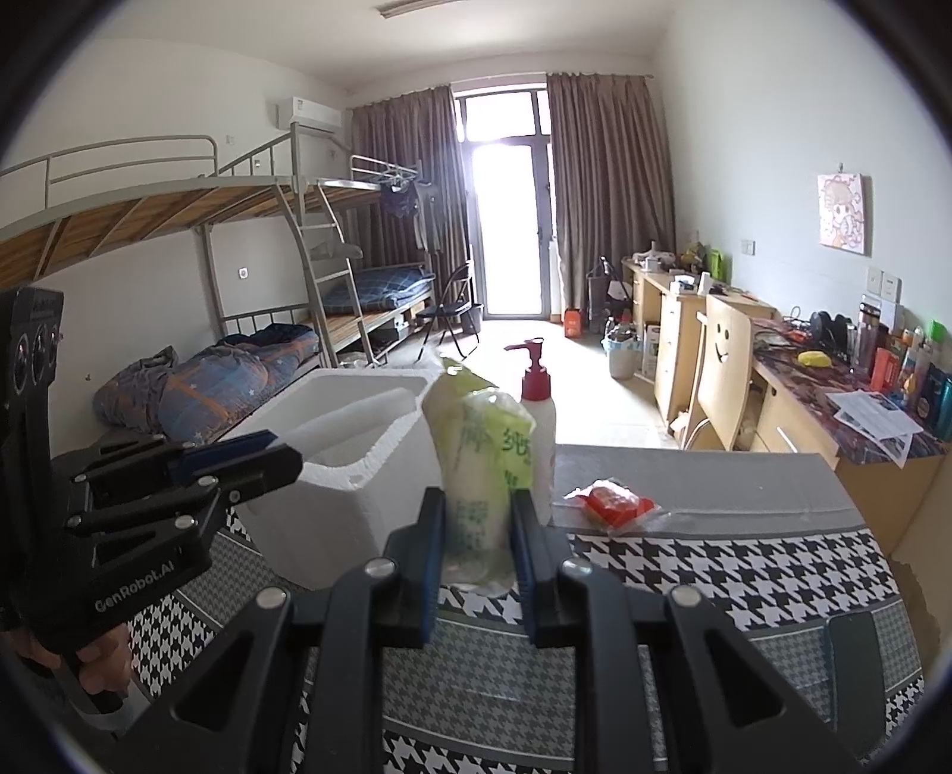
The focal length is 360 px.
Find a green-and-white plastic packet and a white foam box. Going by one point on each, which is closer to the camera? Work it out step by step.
Green-and-white plastic packet: pixel (481, 428), depth ≈ 11.6 cm
White foam box: pixel (315, 527), depth ≈ 20.2 cm
Comparison: 11.6 < 20.2
Closer: green-and-white plastic packet
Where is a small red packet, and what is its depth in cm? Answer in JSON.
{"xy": [606, 498], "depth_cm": 32.0}
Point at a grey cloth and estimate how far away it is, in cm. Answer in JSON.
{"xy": [610, 143], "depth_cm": 234.2}
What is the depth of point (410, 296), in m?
2.843
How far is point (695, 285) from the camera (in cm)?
134.4
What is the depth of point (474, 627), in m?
0.232
